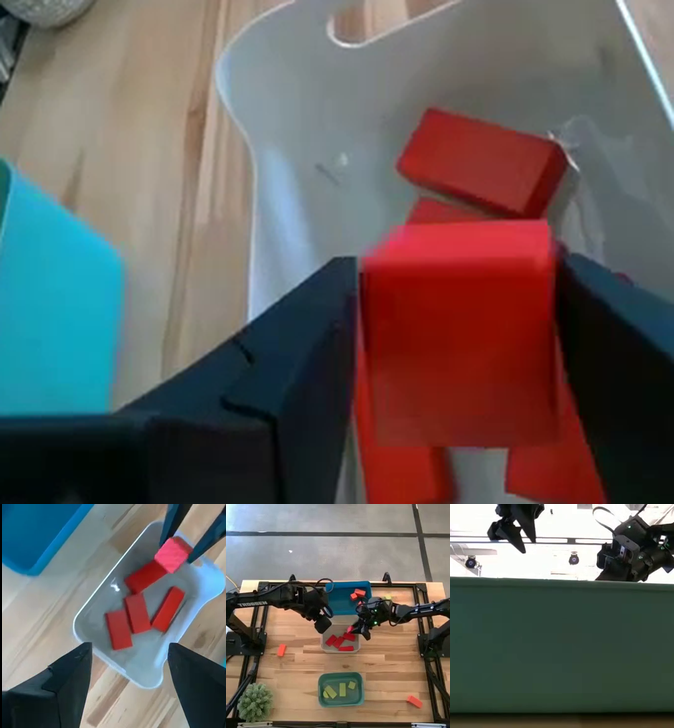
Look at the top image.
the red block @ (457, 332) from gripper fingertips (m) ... 0.013
